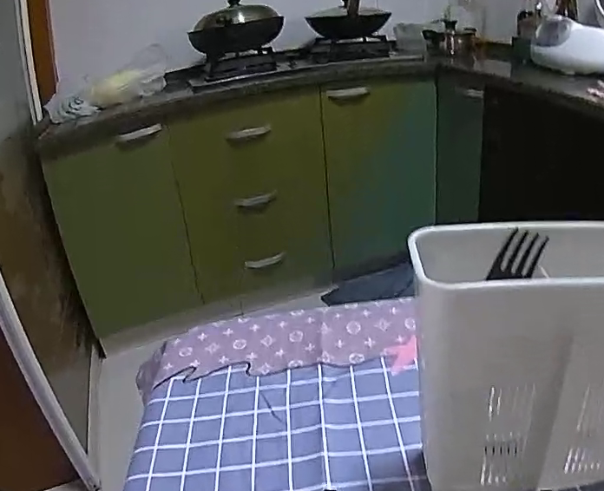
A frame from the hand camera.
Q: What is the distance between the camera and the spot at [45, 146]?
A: About 1.48 m
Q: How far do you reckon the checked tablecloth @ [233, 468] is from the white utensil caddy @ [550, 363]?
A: About 0.23 m
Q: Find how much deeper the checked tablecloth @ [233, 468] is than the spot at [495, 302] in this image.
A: About 0.13 m
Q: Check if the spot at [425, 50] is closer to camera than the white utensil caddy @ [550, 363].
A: No
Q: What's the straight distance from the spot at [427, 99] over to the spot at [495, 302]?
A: About 1.64 m
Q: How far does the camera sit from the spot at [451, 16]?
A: About 2.14 m
